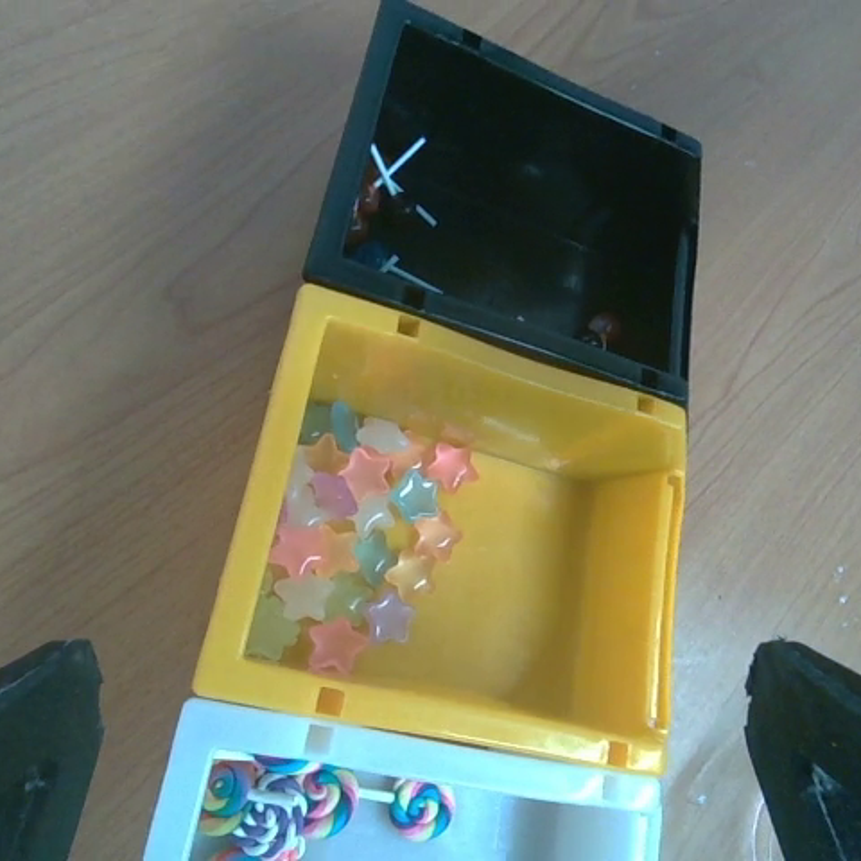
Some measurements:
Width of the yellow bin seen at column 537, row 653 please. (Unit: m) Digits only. 0.12
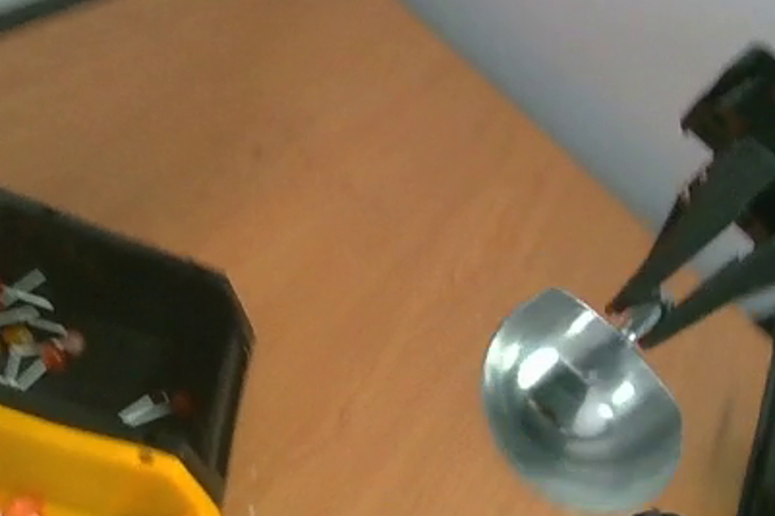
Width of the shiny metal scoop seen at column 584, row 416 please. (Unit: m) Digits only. 0.06
